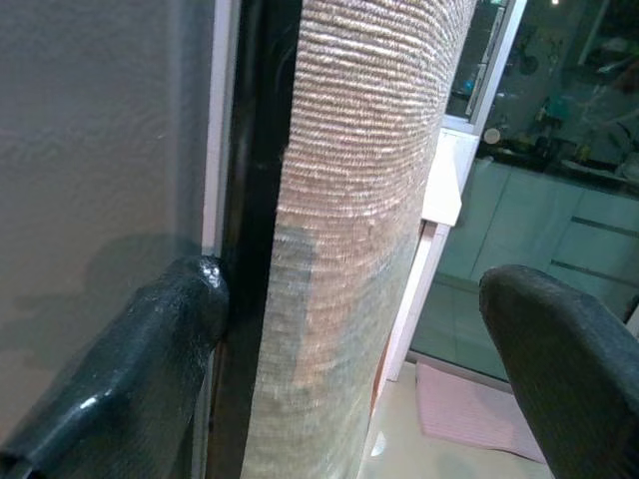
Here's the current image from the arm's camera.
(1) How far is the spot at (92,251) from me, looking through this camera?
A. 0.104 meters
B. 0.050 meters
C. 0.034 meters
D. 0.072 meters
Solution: A
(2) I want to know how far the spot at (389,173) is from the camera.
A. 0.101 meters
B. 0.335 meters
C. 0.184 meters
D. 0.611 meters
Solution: A
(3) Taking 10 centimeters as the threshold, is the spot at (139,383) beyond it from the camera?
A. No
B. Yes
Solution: A
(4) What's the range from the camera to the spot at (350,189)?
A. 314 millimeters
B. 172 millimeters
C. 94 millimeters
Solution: C
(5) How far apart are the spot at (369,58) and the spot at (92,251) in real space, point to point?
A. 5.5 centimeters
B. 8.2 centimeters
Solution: B
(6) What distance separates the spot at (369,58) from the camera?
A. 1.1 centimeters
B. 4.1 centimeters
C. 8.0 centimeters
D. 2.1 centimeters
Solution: C
